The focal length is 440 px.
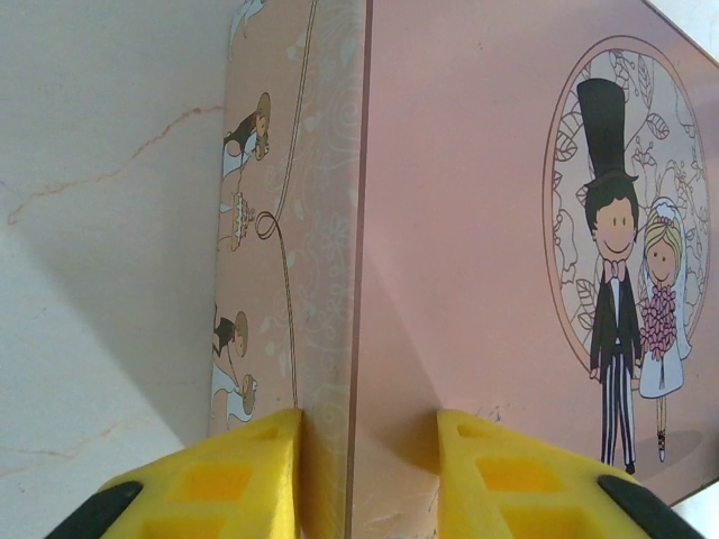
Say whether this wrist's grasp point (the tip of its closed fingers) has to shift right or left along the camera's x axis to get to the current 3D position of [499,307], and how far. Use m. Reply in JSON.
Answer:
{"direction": "right", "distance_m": 0.031}

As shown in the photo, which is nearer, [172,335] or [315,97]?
[315,97]

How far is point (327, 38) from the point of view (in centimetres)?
9.0

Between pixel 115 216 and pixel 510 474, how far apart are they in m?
0.124

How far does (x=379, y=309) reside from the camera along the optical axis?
84mm

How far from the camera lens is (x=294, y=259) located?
0.315 feet

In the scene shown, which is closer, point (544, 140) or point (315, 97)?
point (315, 97)

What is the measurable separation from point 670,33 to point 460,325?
141mm

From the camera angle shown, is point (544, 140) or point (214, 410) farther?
point (214, 410)

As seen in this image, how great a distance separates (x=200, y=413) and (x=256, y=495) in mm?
93

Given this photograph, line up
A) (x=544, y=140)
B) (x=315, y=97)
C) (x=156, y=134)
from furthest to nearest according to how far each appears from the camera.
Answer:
(x=156, y=134) → (x=544, y=140) → (x=315, y=97)

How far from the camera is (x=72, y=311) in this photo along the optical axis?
124 millimetres

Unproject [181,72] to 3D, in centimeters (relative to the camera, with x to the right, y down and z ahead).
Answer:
(-5.8, -6.3, 14.1)

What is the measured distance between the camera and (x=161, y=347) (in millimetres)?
138

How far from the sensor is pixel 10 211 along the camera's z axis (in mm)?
116

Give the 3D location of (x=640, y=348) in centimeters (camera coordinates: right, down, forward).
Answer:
(9.3, 2.6, 14.4)

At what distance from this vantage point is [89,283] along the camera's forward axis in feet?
0.415

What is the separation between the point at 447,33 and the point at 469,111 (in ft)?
0.056

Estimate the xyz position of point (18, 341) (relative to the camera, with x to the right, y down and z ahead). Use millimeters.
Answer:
(-91, 20, 117)

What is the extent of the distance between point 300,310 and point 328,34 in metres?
0.057

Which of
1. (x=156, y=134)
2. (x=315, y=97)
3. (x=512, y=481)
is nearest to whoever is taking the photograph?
(x=512, y=481)

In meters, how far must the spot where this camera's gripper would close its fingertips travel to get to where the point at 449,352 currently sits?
0.025

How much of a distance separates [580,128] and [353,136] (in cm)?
7.7

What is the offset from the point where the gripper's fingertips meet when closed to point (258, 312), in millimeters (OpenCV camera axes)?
(-27, -24, 17)

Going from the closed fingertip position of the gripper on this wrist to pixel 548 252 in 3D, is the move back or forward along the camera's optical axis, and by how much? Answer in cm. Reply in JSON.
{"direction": "forward", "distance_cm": 2.1}

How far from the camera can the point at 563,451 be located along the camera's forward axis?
7.1 cm

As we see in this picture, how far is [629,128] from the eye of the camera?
14.0 centimetres
